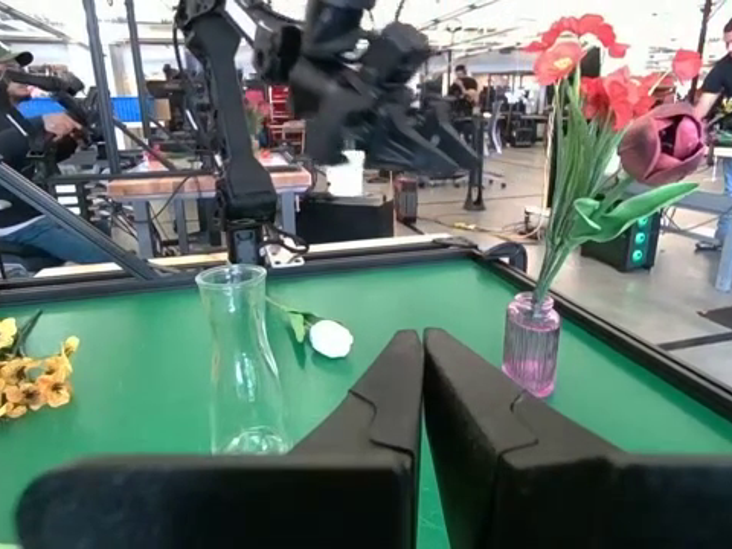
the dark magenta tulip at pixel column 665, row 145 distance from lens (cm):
27.2
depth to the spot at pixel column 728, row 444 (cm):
36.9
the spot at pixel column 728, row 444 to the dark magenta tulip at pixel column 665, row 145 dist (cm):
24.8
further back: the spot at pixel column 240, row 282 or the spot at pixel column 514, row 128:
spot at pixel column 514, row 128
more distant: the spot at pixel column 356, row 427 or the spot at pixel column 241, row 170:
spot at pixel column 241, row 170
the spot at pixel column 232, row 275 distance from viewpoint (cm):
34.3
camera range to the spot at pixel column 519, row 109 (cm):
521.3
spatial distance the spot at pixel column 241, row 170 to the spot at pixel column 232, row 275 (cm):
39.1
